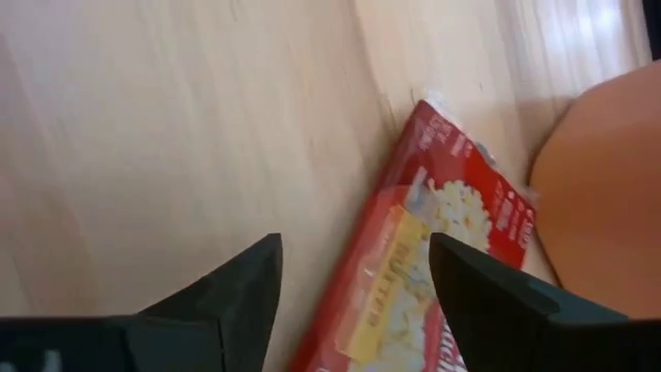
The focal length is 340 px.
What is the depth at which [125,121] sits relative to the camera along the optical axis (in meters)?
0.100

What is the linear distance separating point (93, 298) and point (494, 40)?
0.770 feet

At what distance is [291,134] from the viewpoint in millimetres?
128

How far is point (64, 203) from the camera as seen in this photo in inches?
3.58

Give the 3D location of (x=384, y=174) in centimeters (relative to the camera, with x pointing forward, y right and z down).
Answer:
(14.6, 2.4, -0.6)

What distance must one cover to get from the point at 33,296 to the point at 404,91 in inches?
6.09

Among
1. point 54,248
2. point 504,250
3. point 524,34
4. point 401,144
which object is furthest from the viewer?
point 524,34

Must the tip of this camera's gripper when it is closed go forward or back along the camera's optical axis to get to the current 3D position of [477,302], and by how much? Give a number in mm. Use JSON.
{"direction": "back", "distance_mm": 30}

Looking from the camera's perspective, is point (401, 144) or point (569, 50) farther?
point (569, 50)

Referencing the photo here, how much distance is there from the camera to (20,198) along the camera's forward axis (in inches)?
3.40

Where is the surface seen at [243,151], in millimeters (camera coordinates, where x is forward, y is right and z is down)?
(118, -30, -13)

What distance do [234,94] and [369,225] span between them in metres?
0.071

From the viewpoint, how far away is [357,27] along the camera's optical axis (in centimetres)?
14.8

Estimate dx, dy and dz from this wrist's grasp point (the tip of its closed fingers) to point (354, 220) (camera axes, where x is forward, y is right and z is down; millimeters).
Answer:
(31, 0, -5)

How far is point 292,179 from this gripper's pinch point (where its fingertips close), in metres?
0.037

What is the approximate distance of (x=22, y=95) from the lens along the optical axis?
88 mm

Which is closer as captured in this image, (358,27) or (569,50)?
(358,27)

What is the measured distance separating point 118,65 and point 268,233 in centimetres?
7.1

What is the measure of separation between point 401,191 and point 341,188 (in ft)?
0.084

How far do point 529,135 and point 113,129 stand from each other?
22.9cm

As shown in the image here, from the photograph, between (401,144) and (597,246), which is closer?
(401,144)

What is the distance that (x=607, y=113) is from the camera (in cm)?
19.3

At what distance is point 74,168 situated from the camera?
9.3 centimetres

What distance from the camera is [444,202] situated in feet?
0.501

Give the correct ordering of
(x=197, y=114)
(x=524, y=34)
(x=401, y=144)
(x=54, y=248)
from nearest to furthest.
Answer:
(x=54, y=248)
(x=197, y=114)
(x=401, y=144)
(x=524, y=34)

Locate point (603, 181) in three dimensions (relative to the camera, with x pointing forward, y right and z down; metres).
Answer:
(0.163, 0.136, -0.003)

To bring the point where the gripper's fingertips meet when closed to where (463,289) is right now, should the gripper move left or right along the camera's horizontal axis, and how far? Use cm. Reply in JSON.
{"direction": "right", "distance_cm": 2.4}
